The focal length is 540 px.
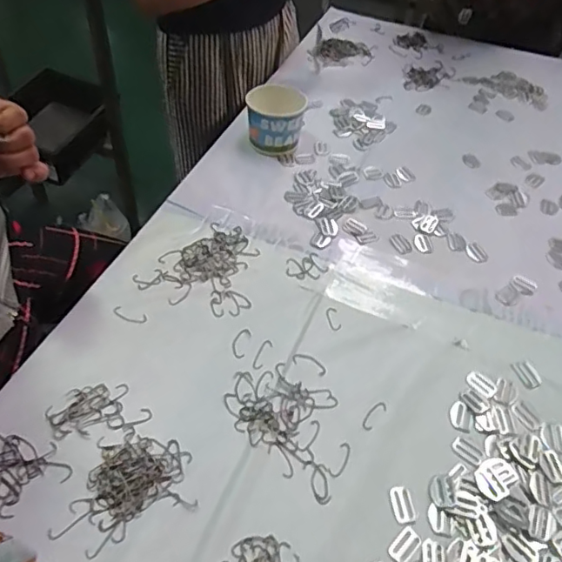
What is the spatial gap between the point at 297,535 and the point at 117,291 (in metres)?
0.352

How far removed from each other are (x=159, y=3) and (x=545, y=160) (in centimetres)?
71.6

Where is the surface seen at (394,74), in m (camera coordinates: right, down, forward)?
(0.231, -0.420, 1.101)

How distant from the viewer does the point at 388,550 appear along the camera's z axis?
0.486 metres

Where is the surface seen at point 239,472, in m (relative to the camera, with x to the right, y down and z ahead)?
(-0.040, 0.184, 0.520)

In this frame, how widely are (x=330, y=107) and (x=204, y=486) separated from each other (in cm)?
71.8

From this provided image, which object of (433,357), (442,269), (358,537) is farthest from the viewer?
(442,269)

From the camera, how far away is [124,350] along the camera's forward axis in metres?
0.610

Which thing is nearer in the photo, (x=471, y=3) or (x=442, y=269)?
(x=442, y=269)

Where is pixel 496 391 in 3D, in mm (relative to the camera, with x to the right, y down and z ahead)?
(240, 124, 605)

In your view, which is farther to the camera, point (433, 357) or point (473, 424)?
point (433, 357)

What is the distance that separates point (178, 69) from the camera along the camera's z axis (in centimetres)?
104.3

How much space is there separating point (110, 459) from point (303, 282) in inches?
12.18

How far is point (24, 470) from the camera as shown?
0.509 meters

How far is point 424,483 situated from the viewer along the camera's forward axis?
529mm

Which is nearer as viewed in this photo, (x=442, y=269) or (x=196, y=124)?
(x=442, y=269)

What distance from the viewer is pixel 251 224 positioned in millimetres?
763

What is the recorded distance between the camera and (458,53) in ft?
3.901

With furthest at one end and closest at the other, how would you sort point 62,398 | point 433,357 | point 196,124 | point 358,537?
point 196,124, point 433,357, point 62,398, point 358,537

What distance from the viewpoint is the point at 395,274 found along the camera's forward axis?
0.707 metres

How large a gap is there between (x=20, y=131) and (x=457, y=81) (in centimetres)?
88.0

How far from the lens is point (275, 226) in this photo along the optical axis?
30.11 inches

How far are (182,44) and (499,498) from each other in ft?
3.084
